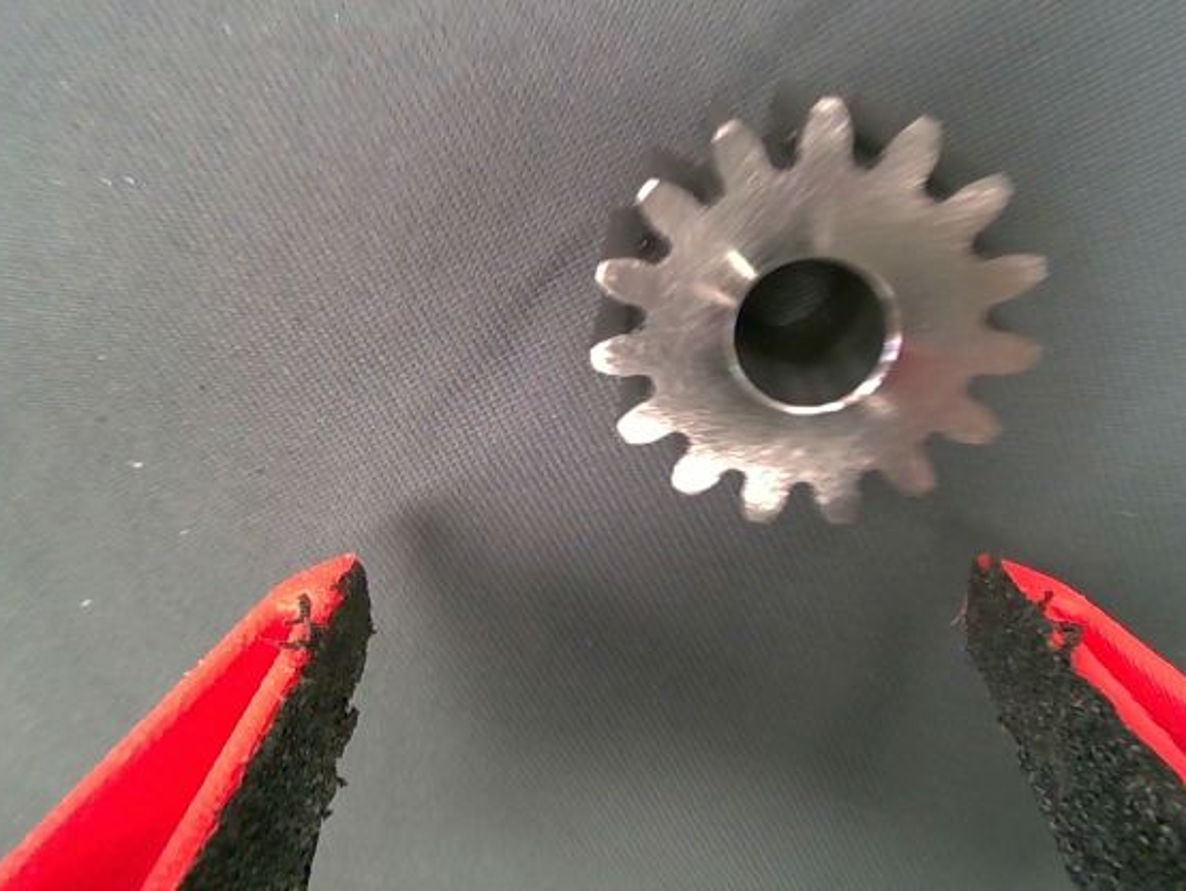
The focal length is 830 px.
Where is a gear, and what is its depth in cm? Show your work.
Position in the image: (816, 386)
Edge pixels: (805, 484), (835, 100)
Span in the image = √((835 - 805)² + (484 - 100)²) = 385 px
Real span ≈ 3.8 cm
Depth = focal length · real span / span in the image = 830 · 3.8 / 385 = 8.2 cm
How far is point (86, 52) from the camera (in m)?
0.095
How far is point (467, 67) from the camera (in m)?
0.093
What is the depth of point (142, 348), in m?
0.109
